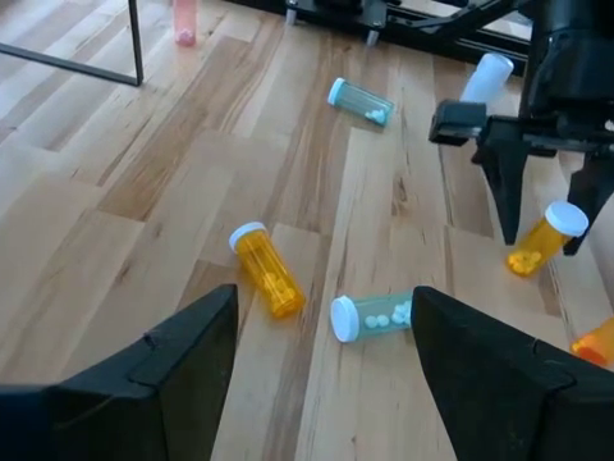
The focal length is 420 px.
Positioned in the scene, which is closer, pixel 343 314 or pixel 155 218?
pixel 343 314

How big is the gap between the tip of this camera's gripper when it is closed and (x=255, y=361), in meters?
0.155

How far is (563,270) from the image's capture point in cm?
33.9

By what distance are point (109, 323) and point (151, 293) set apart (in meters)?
0.030

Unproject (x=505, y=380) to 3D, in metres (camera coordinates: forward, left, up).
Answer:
(0.070, -0.033, -0.025)

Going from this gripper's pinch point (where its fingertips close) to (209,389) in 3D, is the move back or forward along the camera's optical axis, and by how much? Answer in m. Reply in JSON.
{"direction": "back", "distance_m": 0.031}

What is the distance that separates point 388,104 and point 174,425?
39.9 cm

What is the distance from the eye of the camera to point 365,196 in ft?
1.156

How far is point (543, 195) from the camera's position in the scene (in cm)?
40.0

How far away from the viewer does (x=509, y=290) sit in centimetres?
31.6

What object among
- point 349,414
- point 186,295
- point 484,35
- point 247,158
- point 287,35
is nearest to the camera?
point 349,414

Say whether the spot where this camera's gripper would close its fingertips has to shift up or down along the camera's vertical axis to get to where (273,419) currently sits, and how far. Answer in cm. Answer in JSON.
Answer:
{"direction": "down", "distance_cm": 8.5}

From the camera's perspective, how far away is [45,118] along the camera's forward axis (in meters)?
0.342

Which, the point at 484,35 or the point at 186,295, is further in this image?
the point at 484,35

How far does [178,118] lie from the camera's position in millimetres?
372

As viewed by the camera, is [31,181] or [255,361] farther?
[31,181]

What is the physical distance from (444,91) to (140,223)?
380mm

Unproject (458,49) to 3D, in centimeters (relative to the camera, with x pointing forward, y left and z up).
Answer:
(54.0, -19.6, 23.4)

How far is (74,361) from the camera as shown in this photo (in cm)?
22.8

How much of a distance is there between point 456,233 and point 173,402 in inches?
12.51

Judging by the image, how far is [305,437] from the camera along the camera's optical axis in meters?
0.226

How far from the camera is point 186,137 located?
0.358m

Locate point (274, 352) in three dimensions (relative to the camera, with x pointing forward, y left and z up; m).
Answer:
(0.253, 0.020, -0.075)

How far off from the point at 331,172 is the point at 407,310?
0.480 ft

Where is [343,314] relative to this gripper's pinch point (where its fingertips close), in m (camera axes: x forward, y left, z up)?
(0.144, -0.015, -0.031)

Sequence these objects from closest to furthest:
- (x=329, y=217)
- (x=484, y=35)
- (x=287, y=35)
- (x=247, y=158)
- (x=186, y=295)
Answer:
1. (x=186, y=295)
2. (x=329, y=217)
3. (x=247, y=158)
4. (x=287, y=35)
5. (x=484, y=35)

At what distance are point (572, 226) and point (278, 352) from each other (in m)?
0.212
